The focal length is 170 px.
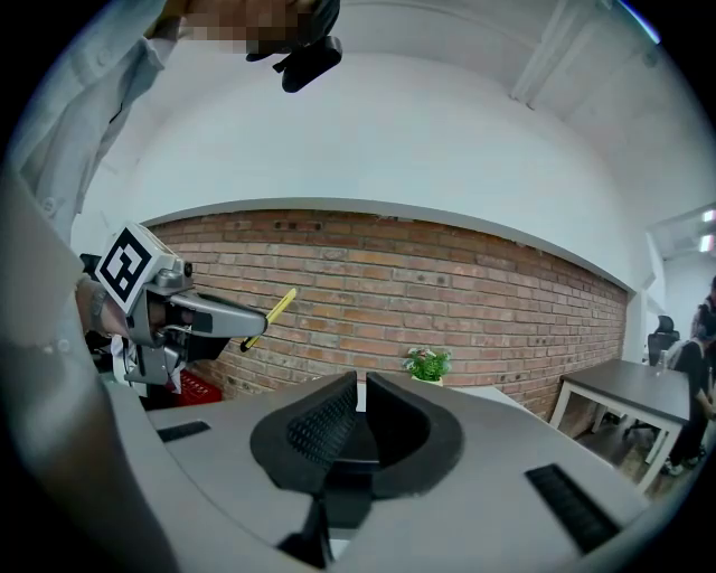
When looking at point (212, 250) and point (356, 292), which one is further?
point (212, 250)

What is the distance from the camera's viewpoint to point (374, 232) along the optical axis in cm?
69.7

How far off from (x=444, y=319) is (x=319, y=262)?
22.57 inches

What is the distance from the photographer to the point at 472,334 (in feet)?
2.10

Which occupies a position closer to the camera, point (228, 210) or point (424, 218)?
point (424, 218)

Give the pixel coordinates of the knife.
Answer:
[271, 315]

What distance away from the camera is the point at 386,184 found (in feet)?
1.87

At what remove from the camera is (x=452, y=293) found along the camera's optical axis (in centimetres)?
66.0

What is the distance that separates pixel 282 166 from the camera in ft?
1.97

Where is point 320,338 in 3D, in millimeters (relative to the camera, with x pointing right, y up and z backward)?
(-166, -205, -672)

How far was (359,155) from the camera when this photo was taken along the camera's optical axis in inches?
23.15

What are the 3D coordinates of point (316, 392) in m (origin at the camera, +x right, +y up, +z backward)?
(-0.022, -0.052, -0.076)

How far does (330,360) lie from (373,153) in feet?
2.85

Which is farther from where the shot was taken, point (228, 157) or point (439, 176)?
point (228, 157)

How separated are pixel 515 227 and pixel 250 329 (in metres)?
0.89

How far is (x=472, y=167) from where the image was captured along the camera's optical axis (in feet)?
1.86

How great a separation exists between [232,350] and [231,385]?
0.642 feet

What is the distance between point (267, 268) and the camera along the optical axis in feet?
2.33
